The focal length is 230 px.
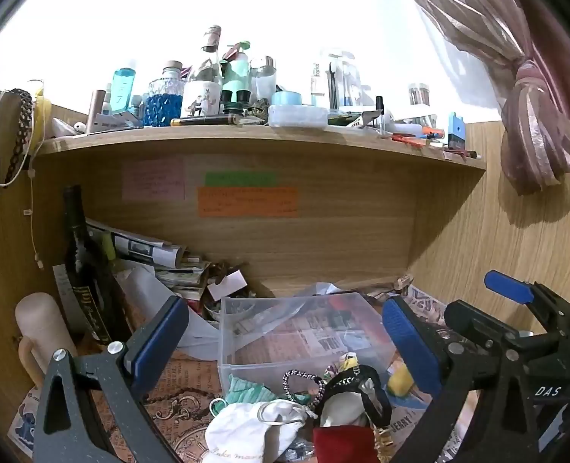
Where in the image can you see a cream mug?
(42,328)

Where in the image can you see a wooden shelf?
[248,142]

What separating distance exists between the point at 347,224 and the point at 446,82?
18.22 inches

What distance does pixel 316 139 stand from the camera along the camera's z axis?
0.249m

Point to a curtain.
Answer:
(533,111)

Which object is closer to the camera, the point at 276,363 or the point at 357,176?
the point at 276,363

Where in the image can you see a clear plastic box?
[305,332]

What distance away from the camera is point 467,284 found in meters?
0.366

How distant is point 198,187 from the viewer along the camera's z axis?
44.2 cm

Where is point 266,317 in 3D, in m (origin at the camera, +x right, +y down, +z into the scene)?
(-0.035, 0.162, 0.418)

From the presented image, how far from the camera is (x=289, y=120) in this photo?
22.5 centimetres

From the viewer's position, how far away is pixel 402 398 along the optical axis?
0.237 m

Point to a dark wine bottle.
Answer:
(84, 267)

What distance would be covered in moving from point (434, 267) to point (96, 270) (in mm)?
656

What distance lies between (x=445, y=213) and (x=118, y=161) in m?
0.721

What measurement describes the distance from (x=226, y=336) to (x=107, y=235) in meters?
0.245

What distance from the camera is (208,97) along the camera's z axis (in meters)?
0.244

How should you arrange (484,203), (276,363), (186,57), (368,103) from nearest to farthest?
(276,363) < (484,203) < (186,57) < (368,103)

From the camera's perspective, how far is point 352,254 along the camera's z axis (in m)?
0.542

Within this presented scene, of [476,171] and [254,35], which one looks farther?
[254,35]

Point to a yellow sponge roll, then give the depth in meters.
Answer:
(400, 383), 0.241 meters

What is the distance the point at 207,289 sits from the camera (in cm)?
43.0

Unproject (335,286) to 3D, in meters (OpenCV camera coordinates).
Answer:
(0.123, 0.133, 0.547)
